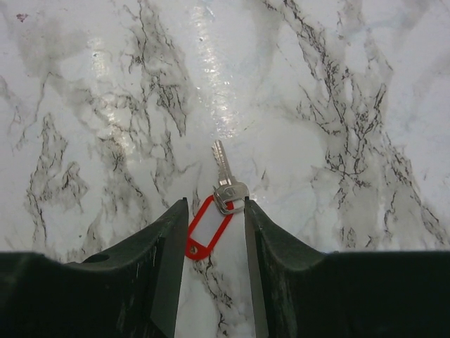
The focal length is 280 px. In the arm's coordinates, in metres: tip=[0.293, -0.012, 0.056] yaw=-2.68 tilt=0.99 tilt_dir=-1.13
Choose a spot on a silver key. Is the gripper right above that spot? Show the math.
Silver key: at (232, 190)
Going straight down, the gripper lands at: (216, 206)
Error right in the picture ≈ 0.011 m
Error up in the picture ≈ 0.011 m
Picture right, in the arm's axes = (cos(yaw), sin(yaw)) = (cos(-2.68), sin(-2.68)) = (-0.895, -0.445)
Picture up, in the arm's axes = (-sin(yaw), cos(yaw)) = (0.445, -0.895)
Move = error right × picture right + error up × picture up = 0.011 × (-0.895, -0.445) + 0.011 × (0.445, -0.895) = (-0.005, -0.015) m
Target = tip + move = (0.293, -0.012) + (-0.005, -0.015) = (0.288, -0.027) m
Length of the move = √((-0.005)² + (-0.015)²) = 0.016 m
Lined up (within 0.02 m)? 0.016 < 0.02, so yes
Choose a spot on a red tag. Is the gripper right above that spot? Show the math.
Red tag: at (197, 251)
Going straight down, the gripper lands at: (216, 206)
Error right in the picture ≈ -0.013 m
Error up in the picture ≈ -0.031 m
Picture right, in the arm's axes = (cos(yaw), sin(yaw)) = (cos(-2.68), sin(-2.68)) = (-0.895, -0.445)
Picture up, in the arm's axes = (-sin(yaw), cos(yaw)) = (0.445, -0.895)
Move = error right × picture right + error up × picture up = -0.013 × (-0.895, -0.445) + (-0.031) × (0.445, -0.895) = (-0.002, 0.034) m
Target = tip + move = (0.293, -0.012) + (-0.002, 0.034) = (0.291, 0.022) m
Length of the move = √((-0.002)² + 0.034²) = 0.034 m
Lined up (within 0.02 m)? 0.034 ≥ 0.02, so no
